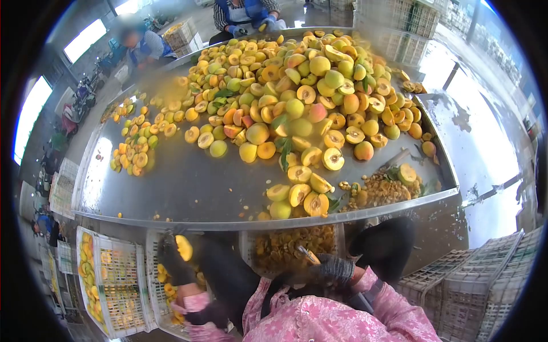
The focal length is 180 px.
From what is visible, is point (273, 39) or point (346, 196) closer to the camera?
point (346, 196)

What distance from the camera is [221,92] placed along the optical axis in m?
0.615

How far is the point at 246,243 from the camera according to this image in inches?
23.63

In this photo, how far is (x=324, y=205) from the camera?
417 mm

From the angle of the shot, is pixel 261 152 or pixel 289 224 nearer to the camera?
pixel 289 224

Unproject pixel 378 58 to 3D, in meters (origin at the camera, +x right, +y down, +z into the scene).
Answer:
(0.454, -0.543, 0.593)

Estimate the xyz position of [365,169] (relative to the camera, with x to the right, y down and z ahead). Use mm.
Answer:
(248, -16, 478)

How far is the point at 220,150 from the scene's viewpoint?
55.1 centimetres

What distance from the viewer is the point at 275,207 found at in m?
0.443

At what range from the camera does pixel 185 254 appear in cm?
30.9

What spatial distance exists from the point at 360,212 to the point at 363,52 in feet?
1.925

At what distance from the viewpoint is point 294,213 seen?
45.0cm

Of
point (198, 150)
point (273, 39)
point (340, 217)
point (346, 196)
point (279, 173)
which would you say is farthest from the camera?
point (273, 39)

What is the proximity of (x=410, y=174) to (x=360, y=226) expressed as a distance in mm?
412

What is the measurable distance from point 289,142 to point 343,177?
0.181 m

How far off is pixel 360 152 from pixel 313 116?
16.9cm

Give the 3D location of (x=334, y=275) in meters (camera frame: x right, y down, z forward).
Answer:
(0.114, 0.219, 0.323)

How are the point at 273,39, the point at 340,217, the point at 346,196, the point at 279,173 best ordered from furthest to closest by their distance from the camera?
the point at 273,39, the point at 279,173, the point at 346,196, the point at 340,217

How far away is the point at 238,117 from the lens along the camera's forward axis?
524 millimetres

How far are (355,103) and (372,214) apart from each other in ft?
1.060

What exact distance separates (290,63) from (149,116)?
86.6 cm

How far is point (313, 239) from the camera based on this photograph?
24.24 inches

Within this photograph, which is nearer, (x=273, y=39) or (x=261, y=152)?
(x=261, y=152)
